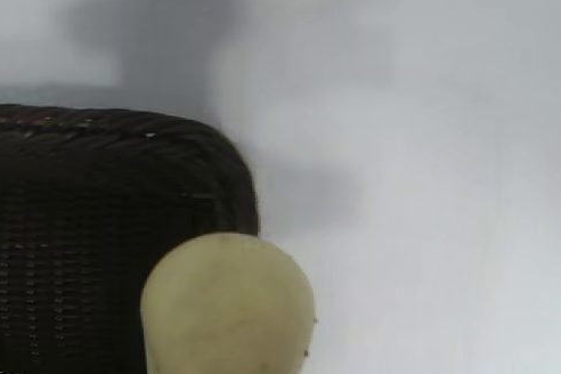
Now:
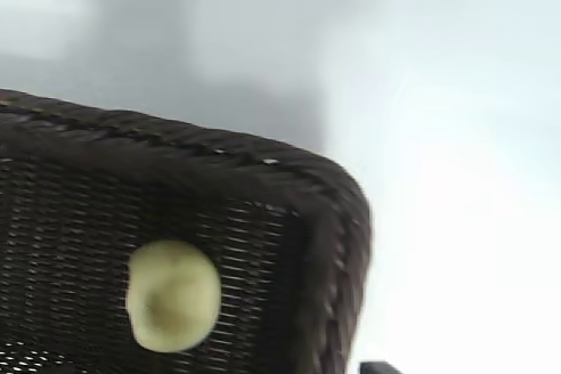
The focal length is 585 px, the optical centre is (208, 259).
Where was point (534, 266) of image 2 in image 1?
[350, 184]
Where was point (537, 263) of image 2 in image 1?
[353, 182]
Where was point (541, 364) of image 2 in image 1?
[372, 276]
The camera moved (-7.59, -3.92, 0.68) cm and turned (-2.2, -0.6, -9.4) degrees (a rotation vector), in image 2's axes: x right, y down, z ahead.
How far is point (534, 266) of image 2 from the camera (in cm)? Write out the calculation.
In image 1: (350, 184)
Lens distortion: small
With the camera's turn undone = (350, 184) rotated by (2.2, 0.6, 9.4) degrees = (369, 186)
Disparity in x = 369 - 534 = -165 px
Pixels from centre = 369 - 208 = 161 px
Depth = (focal length · move right - pixels from centre · move ahead) / disparity = (585 · (-7.59) - 161 · 0.68) / (-165) = (-4440.15 - 109.48) / (-165) = -4549.63 / (-165) = 27.6 cm
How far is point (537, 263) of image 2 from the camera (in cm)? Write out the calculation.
In image 1: (353, 182)
Lens distortion: small
With the camera's turn undone = (353, 182) rotated by (2.2, 0.6, 9.4) degrees = (373, 184)
Disparity in x = 373 - 537 = -164 px
Pixels from centre = 373 - 208 = 165 px
Depth = (focal length · move right - pixels from centre · move ahead) / disparity = (585 · (-7.59) - 165 · 0.68) / (-164) = (-4440.15 - 112.2) / (-164) = -4552.35 / (-164) = 27.8 cm
